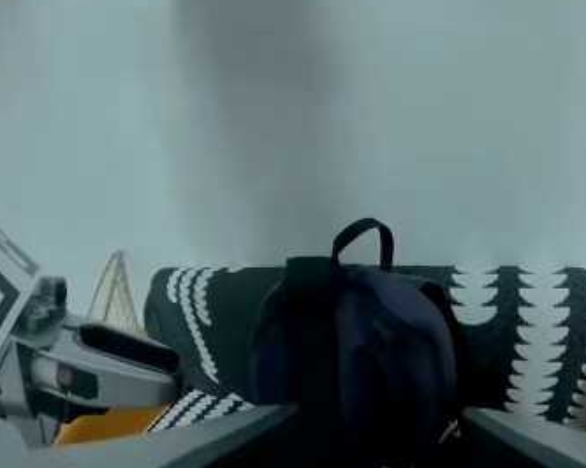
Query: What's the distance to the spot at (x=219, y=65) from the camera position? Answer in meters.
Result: About 0.295 m.
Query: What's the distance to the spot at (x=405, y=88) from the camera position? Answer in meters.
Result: About 0.201 m.
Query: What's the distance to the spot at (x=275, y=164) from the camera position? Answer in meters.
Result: About 0.317 m.
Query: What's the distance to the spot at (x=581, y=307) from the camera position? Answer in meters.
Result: About 0.139 m.
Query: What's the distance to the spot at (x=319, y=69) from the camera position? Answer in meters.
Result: About 0.236 m.
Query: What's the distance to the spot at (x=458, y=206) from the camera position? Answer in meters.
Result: About 0.217 m.
